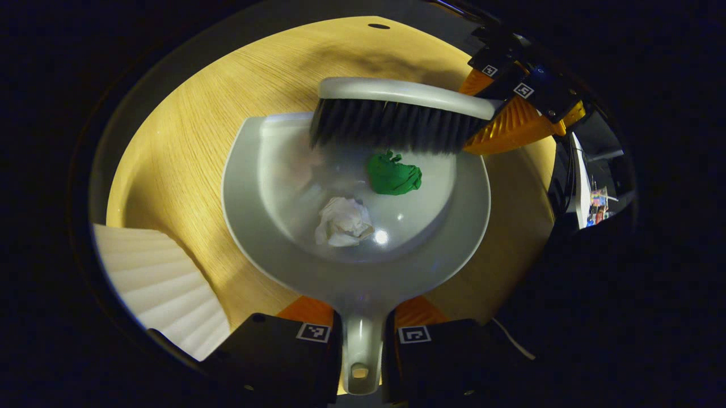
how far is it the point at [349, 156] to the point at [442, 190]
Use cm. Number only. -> 9.4
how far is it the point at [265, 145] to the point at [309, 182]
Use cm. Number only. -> 6.1
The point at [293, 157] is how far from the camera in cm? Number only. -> 14.8
